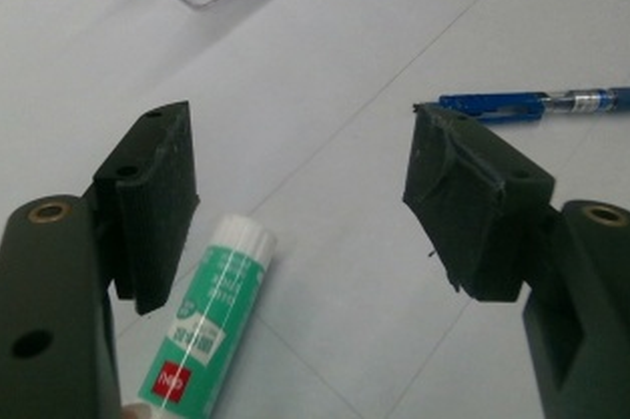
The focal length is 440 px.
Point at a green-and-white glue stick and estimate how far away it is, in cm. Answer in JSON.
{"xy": [213, 323], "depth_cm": 14.9}
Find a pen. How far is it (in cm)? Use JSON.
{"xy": [570, 101], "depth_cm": 21.4}
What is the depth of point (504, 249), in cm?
8.3
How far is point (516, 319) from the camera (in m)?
0.17
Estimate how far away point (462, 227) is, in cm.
9.2
